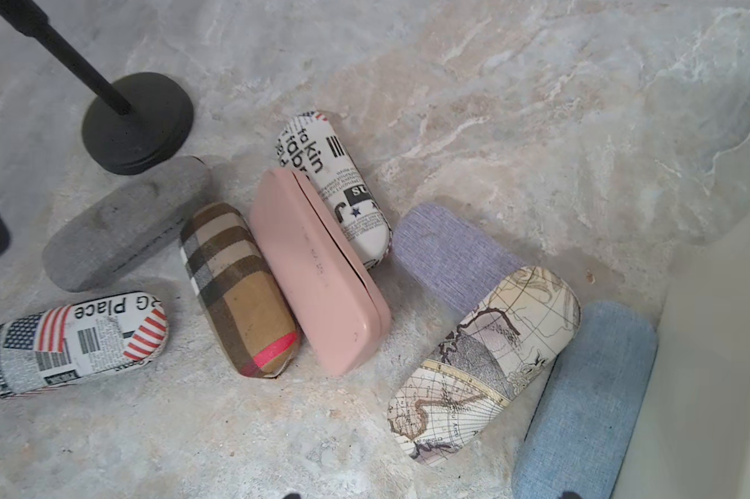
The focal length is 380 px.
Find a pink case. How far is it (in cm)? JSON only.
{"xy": [336, 300], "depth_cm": 28.4}
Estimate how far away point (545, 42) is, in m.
0.409
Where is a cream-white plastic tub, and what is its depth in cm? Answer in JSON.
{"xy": [737, 473], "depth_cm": 12.6}
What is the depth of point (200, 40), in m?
0.458
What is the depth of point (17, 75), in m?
0.473
